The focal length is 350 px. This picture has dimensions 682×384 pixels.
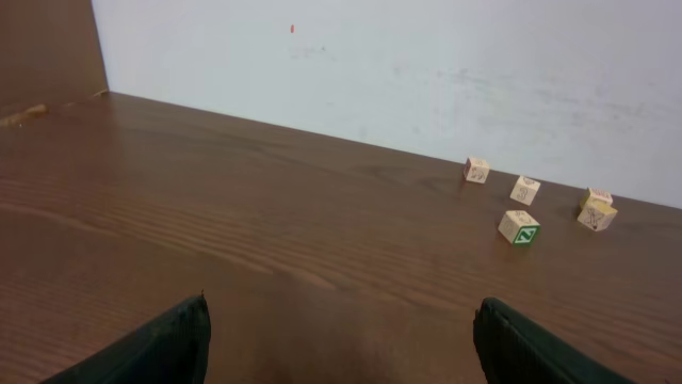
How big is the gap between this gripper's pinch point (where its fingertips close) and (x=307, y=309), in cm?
21.9

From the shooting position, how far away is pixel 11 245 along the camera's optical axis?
314 millimetres

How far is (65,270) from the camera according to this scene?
0.300 meters

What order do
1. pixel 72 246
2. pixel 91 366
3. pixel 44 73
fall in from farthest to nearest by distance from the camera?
pixel 44 73, pixel 72 246, pixel 91 366

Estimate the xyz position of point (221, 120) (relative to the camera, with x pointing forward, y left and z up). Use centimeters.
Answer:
(62.1, 22.2, 13.0)

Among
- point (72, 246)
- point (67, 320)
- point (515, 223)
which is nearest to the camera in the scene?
point (67, 320)

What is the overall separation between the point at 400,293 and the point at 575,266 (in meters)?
0.233

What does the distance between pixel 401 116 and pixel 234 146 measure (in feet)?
0.908

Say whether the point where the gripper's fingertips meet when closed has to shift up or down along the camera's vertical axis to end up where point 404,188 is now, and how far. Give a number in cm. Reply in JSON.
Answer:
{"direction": "up", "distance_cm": 4.0}

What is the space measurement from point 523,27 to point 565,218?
28.0cm

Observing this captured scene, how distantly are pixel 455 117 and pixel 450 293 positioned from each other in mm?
329

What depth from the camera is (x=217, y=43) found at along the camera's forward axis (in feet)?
1.901

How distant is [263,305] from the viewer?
29.9cm

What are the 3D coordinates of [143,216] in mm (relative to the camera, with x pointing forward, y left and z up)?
(374, 219, -26)

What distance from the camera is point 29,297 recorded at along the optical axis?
0.895 feet

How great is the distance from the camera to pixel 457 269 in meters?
0.373

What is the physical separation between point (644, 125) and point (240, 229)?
60.8 cm

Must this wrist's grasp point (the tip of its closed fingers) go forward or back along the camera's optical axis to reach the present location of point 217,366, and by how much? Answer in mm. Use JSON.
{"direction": "forward", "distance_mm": 153}

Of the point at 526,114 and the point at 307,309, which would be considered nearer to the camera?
the point at 307,309

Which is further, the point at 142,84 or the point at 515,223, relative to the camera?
the point at 142,84

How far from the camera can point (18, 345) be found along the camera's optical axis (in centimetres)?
24.1

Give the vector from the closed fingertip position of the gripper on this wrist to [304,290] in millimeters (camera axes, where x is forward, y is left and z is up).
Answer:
(224, 36, -57)

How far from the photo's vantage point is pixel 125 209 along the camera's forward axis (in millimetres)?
378

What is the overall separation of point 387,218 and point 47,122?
535 millimetres

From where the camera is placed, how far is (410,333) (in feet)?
0.969

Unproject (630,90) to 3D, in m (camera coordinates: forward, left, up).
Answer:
(0.503, -0.421, 0.150)

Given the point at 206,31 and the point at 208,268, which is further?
the point at 206,31
